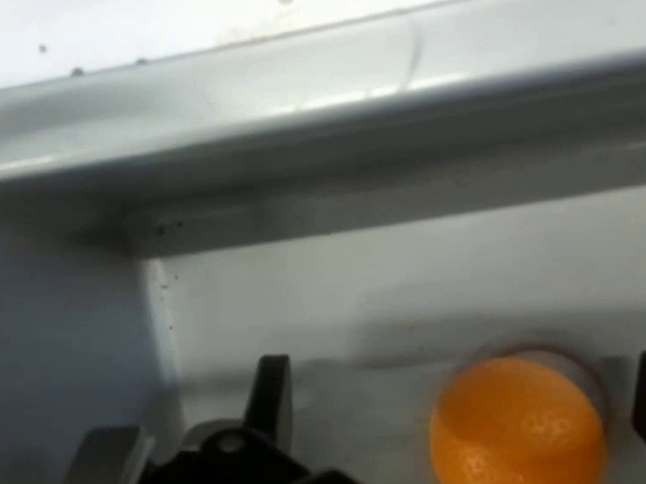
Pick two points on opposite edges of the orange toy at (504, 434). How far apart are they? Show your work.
Actual span ≈ 4.2 cm
Opposite edges: (428, 431), (607, 440)
Span in the image = √((607 − 428)² + (440 − 431)²) = 179 px
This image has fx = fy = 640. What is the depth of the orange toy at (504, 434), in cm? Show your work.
Depth = focal length × actual span ÷ span in the image = 640 × 4.2 ÷ 179 = 15.0 cm
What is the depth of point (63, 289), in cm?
15.6
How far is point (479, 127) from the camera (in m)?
0.125
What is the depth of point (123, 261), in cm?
17.9
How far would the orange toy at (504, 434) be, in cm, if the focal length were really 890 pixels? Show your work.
Depth = focal length × actual span ÷ span in the image = 890 × 4.2 ÷ 179 = 20.9 cm
